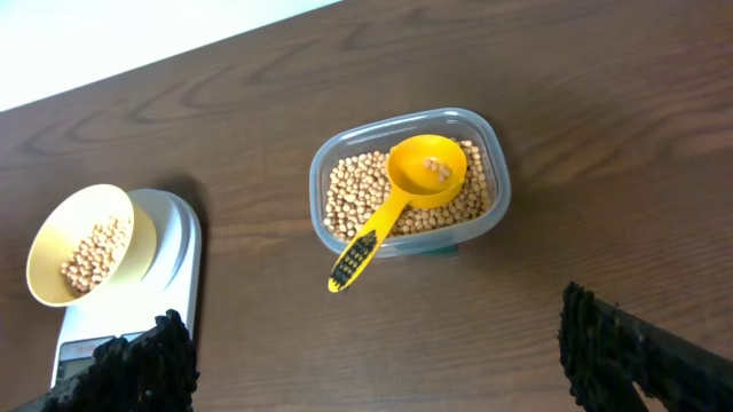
lateral gap from the fingertips to the yellow scoop @ (426, 190) (inches; positive means left) ... -2.1
the scale @ (120, 316) L/R of the gripper ... left
TCP advance needed to reach the bowl @ (100, 201) (inches) ... 10.6
